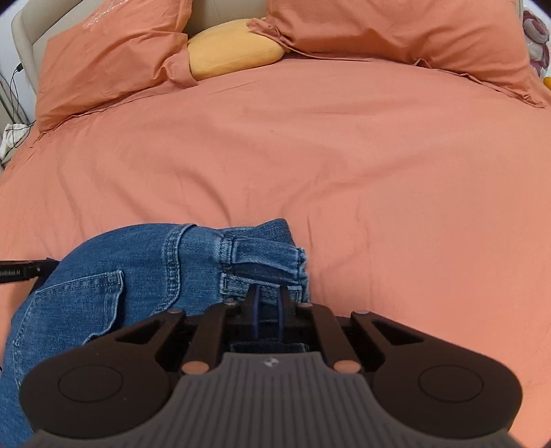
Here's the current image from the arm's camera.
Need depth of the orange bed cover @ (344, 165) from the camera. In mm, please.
Close to 227 mm.
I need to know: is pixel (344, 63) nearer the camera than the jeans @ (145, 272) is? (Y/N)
N
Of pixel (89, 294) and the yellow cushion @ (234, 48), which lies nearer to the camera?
Pixel (89, 294) is nearer.
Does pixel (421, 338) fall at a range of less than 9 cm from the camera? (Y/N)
Y
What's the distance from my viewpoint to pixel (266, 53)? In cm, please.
Approximately 40.1 cm.
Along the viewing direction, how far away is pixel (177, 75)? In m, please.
Estimated at 0.407 m.
